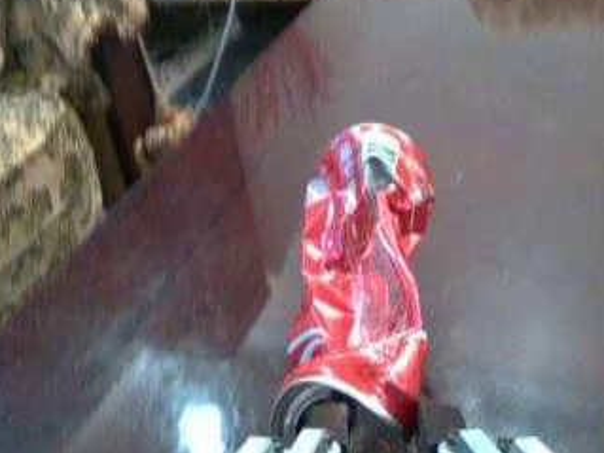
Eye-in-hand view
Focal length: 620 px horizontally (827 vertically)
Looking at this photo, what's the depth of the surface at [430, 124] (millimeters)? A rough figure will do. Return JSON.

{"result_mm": 490}

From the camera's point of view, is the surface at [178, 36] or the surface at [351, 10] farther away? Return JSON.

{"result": "surface at [178, 36]"}

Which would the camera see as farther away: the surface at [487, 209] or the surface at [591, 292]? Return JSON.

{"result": "surface at [487, 209]"}

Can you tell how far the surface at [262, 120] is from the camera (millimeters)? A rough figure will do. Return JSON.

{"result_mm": 554}

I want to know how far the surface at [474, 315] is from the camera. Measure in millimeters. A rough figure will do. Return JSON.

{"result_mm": 326}

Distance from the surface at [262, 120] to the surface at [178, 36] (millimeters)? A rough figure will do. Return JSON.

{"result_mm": 1581}

